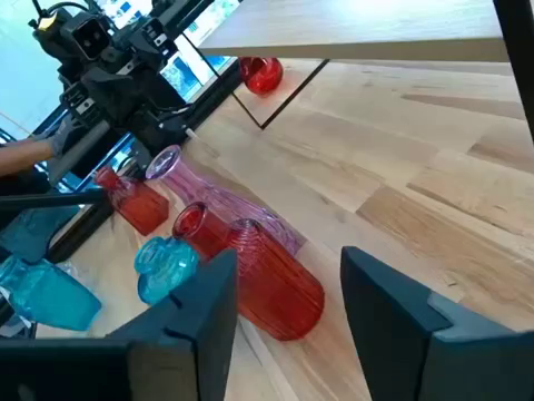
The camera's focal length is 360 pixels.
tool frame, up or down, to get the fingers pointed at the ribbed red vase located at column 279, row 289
You'd move down.
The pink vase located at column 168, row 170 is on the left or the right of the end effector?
I'm going with left.
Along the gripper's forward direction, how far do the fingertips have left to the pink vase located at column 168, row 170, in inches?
6.3 inches forward.
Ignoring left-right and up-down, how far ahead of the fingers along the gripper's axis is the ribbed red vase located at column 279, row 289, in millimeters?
About 118 millimeters.
